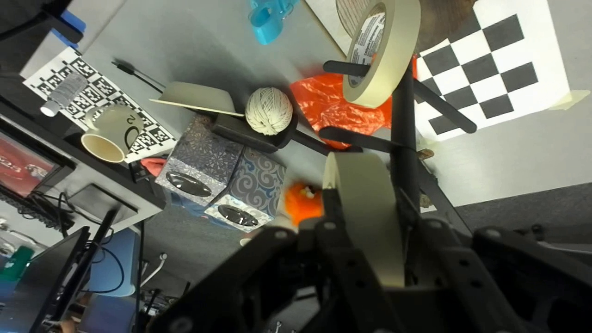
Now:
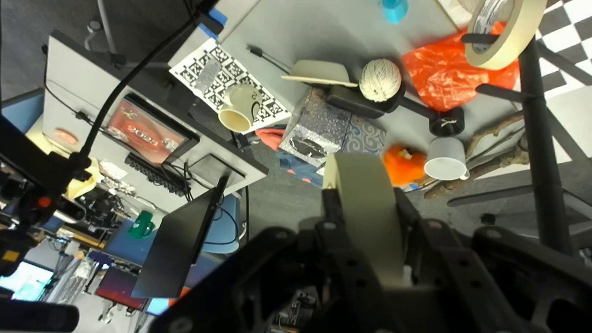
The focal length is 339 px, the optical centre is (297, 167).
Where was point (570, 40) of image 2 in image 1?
[459, 82]
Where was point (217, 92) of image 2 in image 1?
[88, 113]
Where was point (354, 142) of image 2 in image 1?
[246, 179]
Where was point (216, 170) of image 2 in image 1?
[102, 203]
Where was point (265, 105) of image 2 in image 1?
[149, 131]
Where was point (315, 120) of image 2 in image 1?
[195, 153]
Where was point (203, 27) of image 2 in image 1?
[56, 33]
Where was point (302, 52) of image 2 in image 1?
[182, 74]
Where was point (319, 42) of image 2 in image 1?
[199, 62]
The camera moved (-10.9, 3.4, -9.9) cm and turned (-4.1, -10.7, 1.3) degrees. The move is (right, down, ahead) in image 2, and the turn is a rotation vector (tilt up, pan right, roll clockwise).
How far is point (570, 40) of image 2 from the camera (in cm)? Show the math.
In image 1: (459, 82)
Lens distortion: small
Without the rotation = (459, 82) rotated by (4.1, 10.7, -1.3) degrees = (548, 39)
Parallax in x = 548 - 570 = -22 px
Pixels from centre = 548 - 297 = 251 px
Depth = (focal length × move right - pixels from centre × move ahead) / parallax = (339 × (-10.9) - 251 × (-9.9)) / (-22) = (-3695.1 - (-2484.9)) / (-22) = -1210.2 / (-22) = 55.0 cm
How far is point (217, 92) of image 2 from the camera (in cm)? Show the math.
In image 1: (88, 113)
Lens distortion: small
Without the rotation = (88, 113) rotated by (4.1, 10.7, -1.3) degrees = (164, 97)
Parallax in x = 164 - 217 = -53 px
Pixels from centre = 164 - 297 = -133 px
Depth = (focal length × move right - pixels from centre × move ahead) / parallax = (339 × (-10.9) - (-133) × (-9.9)) / (-53) = (-3695.1 - 1316.7) / (-53) = -5011.8 / (-53) = 94.6 cm
